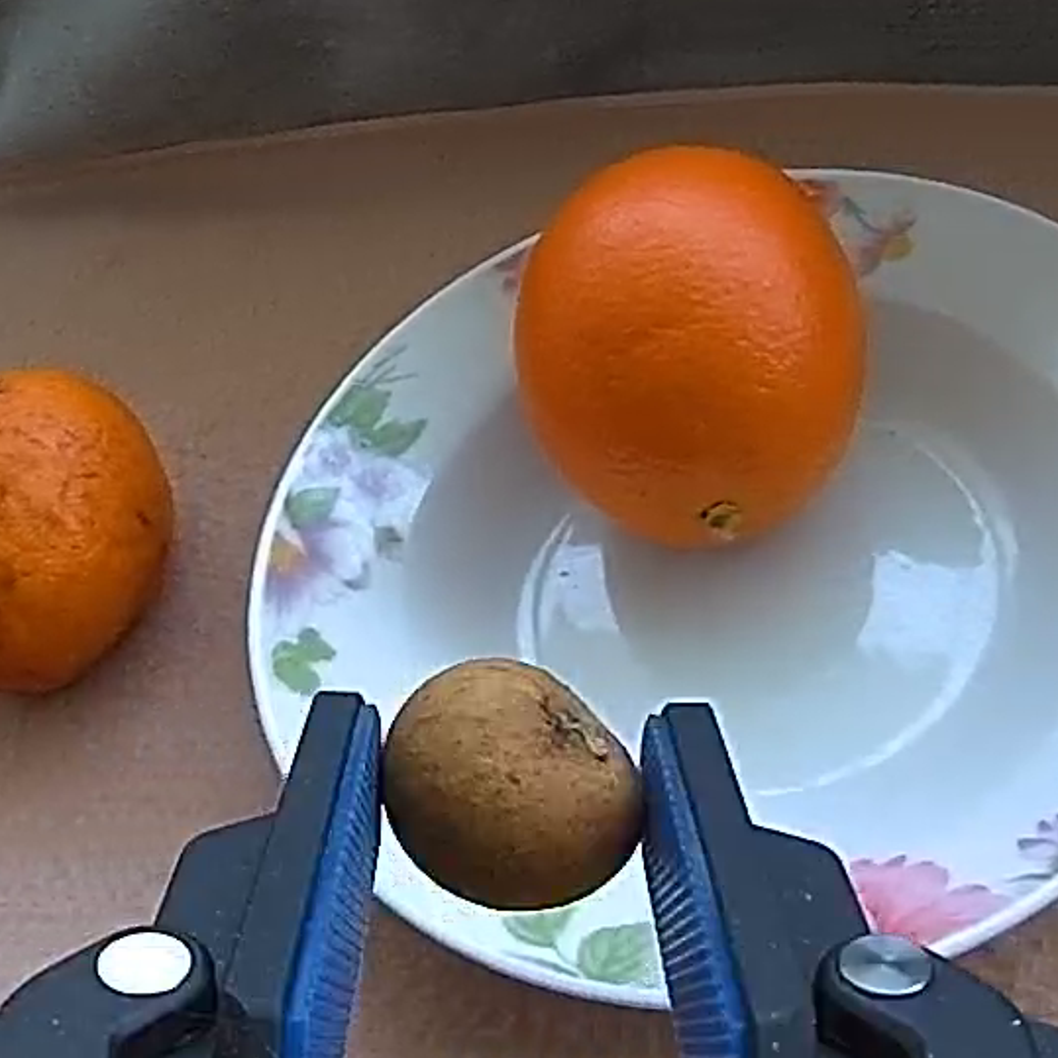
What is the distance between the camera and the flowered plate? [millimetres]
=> 196 millimeters
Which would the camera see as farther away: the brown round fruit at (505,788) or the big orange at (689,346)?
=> the big orange
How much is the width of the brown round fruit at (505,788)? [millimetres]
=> 26 millimeters
